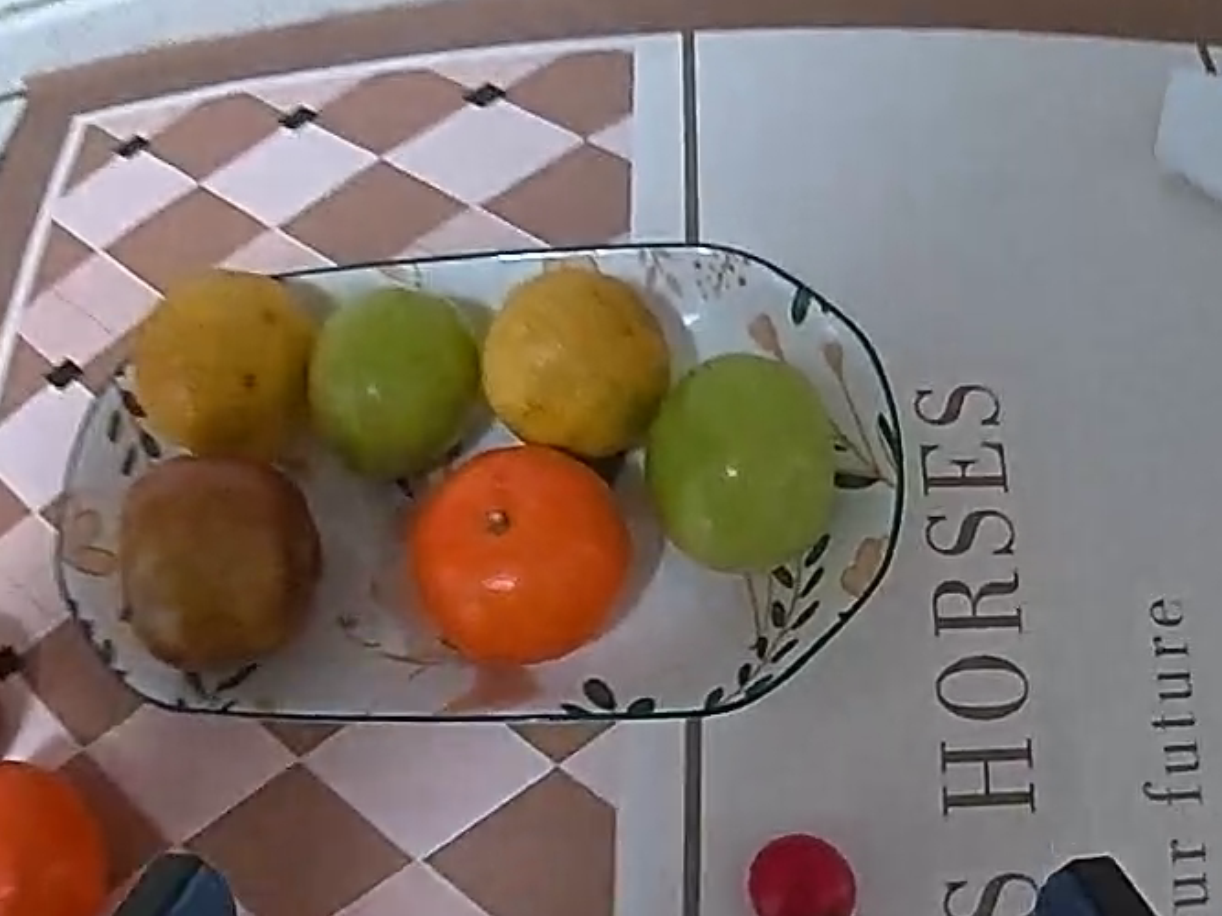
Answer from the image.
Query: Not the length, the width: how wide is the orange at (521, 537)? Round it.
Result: 6 cm
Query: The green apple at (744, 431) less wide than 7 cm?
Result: yes
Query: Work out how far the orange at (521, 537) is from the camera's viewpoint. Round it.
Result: 31 cm
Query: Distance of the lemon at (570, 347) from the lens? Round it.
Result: 32 cm
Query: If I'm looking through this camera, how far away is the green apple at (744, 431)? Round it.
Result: 30 cm
